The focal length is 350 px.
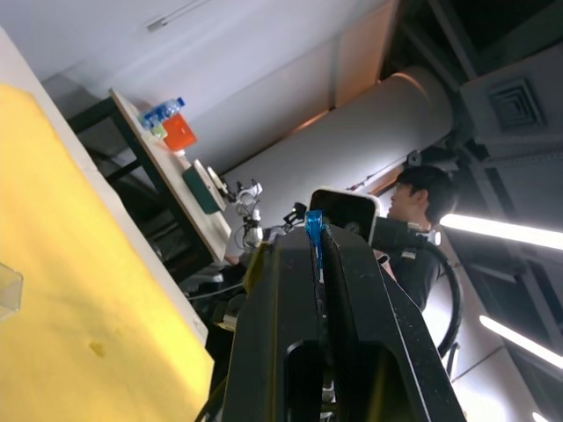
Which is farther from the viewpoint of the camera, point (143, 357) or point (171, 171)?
point (171, 171)

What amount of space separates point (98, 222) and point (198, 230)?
2.313 feet

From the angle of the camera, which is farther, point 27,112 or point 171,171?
point 171,171

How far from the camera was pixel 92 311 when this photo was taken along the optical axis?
330mm

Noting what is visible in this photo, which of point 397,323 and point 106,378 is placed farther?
point 106,378

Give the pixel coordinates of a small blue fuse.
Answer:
[313,236]

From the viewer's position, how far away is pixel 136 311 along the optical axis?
0.418 m

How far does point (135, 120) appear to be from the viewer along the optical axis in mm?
1171

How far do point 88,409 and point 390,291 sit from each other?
0.905ft

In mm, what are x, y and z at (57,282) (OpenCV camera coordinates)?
(-202, 64, 307)

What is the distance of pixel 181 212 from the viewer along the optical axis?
116.7 cm

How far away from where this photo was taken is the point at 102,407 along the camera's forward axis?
264 millimetres

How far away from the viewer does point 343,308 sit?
63 mm

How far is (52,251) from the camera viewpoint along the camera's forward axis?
0.329 metres

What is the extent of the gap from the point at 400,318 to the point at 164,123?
1633mm

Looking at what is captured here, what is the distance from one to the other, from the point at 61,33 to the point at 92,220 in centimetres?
81.8

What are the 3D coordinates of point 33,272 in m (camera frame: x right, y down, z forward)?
(-0.208, 0.051, 0.286)

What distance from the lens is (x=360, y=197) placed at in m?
0.214
